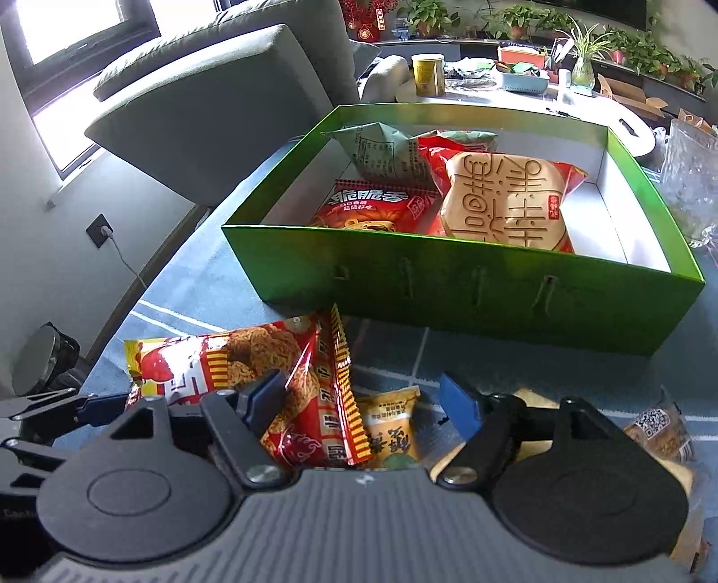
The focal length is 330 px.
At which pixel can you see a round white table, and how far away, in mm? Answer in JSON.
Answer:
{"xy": [494, 94], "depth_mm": 730}

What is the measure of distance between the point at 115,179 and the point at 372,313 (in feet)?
3.676

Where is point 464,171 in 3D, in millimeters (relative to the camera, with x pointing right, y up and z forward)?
(58, 72, 176)

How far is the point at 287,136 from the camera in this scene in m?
0.531

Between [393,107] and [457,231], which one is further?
[393,107]

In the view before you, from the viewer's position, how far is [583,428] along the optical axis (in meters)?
0.071

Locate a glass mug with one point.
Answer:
[691, 180]

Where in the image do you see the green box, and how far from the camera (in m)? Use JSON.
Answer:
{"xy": [449, 287], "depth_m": 0.161}

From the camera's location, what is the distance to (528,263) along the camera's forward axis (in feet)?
0.437

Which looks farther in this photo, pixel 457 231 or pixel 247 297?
pixel 247 297

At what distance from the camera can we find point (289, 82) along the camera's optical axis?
1.333 feet

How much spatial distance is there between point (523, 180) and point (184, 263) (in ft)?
0.919

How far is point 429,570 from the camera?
1.35 inches

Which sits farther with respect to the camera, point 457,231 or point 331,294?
point 331,294

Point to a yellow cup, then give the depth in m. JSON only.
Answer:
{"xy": [429, 74], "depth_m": 0.707}

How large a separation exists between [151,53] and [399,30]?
1946 mm

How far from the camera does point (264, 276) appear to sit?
20.5 cm

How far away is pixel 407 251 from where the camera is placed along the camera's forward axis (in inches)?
5.98

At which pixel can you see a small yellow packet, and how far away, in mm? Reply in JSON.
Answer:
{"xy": [393, 426], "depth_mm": 142}

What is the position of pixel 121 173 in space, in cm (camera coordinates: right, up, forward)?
(-82.0, 41.9, 85.6)

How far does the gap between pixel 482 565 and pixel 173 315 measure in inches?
10.36

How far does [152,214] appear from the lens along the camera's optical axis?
1027mm

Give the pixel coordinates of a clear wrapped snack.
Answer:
(660,435)
